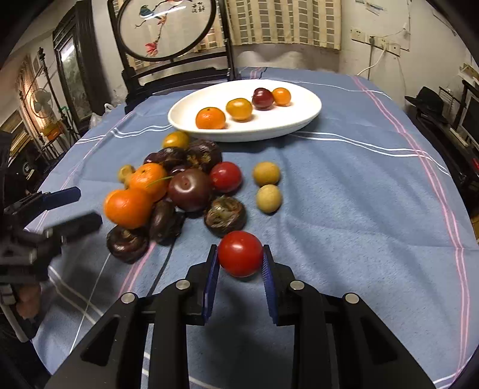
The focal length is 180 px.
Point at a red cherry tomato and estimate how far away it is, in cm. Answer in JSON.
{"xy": [240, 253], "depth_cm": 10.4}
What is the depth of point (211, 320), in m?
0.111
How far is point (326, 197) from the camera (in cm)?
16.5
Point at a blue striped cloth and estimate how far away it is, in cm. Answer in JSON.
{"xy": [359, 194], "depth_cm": 16.2}
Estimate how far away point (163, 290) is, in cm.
7.1
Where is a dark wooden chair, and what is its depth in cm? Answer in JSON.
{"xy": [184, 77], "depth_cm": 42.7}
